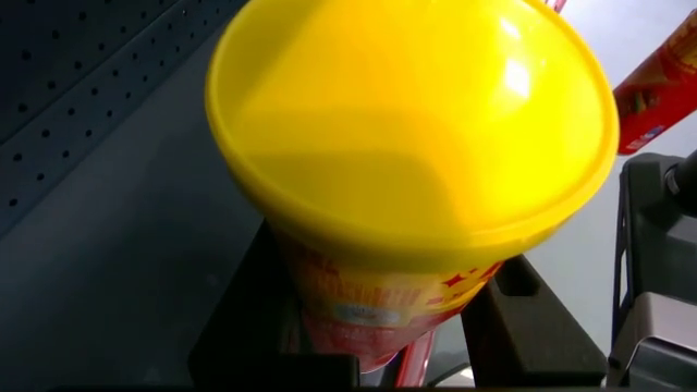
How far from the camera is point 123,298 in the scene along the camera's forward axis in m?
0.242

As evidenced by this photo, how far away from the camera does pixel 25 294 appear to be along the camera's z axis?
0.241m

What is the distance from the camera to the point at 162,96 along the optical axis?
0.345 metres

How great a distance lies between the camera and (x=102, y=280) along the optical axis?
248 mm

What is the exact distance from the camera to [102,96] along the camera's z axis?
0.296m

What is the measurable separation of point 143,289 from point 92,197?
3.78 inches

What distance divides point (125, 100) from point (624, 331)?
1.779 feet

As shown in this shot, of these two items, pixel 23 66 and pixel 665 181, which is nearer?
pixel 23 66

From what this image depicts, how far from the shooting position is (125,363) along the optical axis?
0.728 ft

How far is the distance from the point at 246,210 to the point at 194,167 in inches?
2.54

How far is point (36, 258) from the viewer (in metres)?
0.254

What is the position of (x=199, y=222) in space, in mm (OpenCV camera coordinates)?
(-114, 16, 276)

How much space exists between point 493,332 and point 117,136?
34.6cm

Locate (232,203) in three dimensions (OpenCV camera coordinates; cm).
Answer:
(-9.2, 0.0, 28.6)

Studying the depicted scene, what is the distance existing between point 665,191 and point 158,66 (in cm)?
57.3

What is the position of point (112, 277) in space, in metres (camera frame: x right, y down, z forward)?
(-0.165, 0.052, 0.250)

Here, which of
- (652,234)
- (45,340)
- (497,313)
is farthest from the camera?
(652,234)

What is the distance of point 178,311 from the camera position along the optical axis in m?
0.241

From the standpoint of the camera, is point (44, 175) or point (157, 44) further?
point (157, 44)

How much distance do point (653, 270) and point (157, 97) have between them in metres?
0.548

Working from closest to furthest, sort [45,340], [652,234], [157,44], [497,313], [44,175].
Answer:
[497,313], [45,340], [44,175], [157,44], [652,234]

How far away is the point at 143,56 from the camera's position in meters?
0.320
